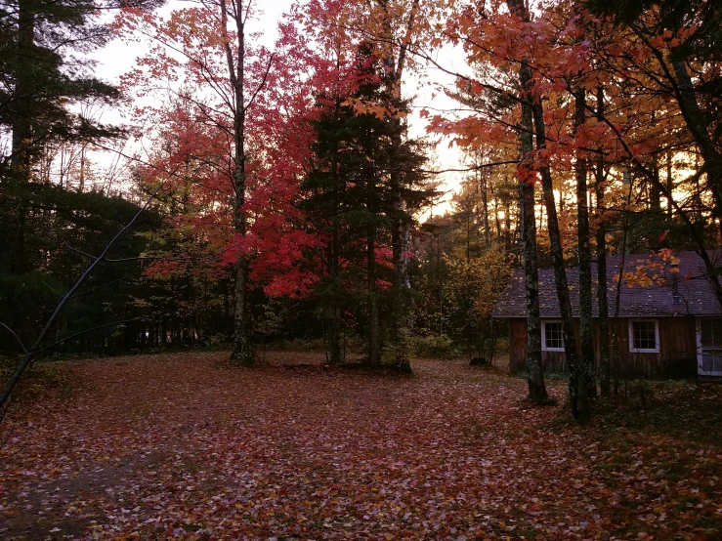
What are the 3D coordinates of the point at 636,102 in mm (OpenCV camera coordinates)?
(4297, -2628, 7023)

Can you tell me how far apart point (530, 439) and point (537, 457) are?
3.15ft

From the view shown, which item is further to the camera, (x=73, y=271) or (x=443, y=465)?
(x=73, y=271)

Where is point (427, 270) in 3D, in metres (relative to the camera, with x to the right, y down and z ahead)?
(4.62, 0.03, 31.33)

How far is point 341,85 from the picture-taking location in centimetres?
1605

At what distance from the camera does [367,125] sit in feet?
51.6

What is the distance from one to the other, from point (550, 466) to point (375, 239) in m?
10.7

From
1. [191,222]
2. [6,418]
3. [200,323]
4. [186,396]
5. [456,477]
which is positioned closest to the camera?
[456,477]

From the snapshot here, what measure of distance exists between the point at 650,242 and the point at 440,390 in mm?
7154

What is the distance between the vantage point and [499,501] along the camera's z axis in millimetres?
5699

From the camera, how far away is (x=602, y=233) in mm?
9516

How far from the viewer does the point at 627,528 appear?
4.56 meters

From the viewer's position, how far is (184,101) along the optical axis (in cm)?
1772

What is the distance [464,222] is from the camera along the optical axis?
109 feet

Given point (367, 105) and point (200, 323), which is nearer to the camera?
point (367, 105)

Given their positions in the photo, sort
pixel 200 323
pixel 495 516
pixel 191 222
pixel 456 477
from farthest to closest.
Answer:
pixel 200 323, pixel 191 222, pixel 456 477, pixel 495 516

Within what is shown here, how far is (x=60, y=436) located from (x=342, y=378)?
8518 mm

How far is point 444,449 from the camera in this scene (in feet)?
26.3

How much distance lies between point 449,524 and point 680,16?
19.4 ft

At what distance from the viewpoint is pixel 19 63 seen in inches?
369

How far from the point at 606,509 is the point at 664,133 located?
601 centimetres

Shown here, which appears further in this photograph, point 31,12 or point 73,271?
point 73,271

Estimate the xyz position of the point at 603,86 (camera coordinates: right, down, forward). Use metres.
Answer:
(3.79, -2.88, 7.05)
